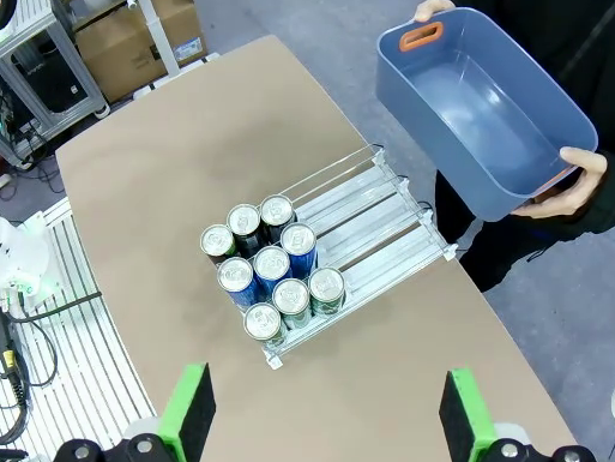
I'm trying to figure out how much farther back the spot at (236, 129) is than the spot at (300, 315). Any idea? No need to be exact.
27 cm.
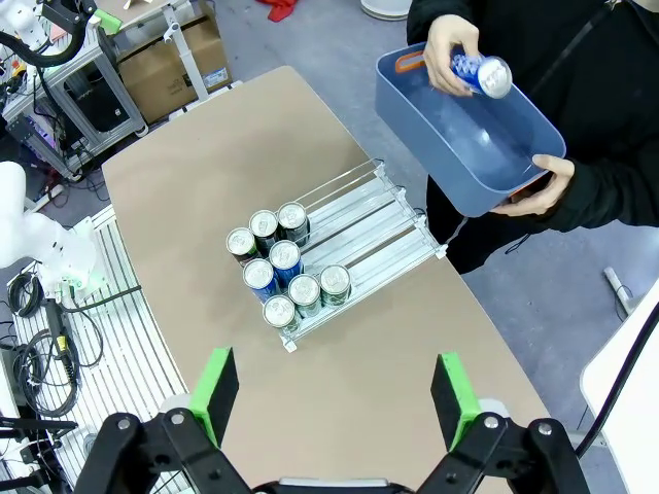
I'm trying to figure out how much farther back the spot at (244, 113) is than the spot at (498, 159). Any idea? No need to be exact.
32 cm.
